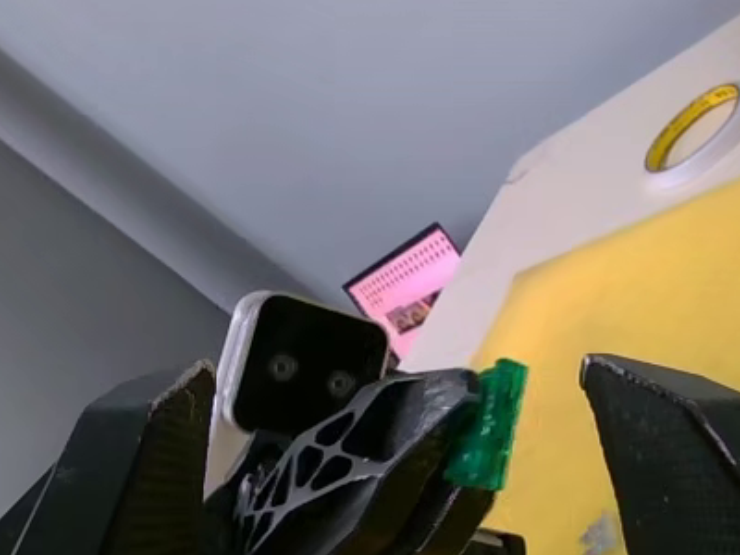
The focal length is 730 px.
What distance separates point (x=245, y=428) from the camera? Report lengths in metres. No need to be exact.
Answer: 0.20 m.
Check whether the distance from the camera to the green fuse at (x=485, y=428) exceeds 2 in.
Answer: Yes.
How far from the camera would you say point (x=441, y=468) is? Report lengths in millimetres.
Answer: 110 mm.
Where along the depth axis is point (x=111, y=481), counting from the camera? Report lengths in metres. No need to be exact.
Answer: 0.07 m.
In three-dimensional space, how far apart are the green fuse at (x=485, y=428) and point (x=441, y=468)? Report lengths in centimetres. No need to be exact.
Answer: 1 cm.
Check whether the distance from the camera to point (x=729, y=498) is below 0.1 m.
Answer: Yes.
